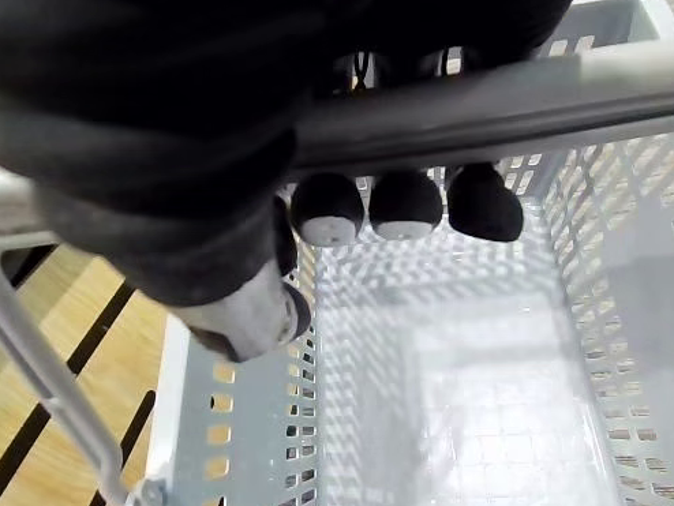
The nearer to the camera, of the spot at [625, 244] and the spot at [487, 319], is the spot at [625, 244].
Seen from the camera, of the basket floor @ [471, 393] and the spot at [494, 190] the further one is the basket floor @ [471, 393].
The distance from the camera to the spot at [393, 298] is 15 inches.
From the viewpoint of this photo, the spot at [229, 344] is 3 inches away.
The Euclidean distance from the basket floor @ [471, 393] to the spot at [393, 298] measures 4 inches.
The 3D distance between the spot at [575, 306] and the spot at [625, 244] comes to 4 inches.
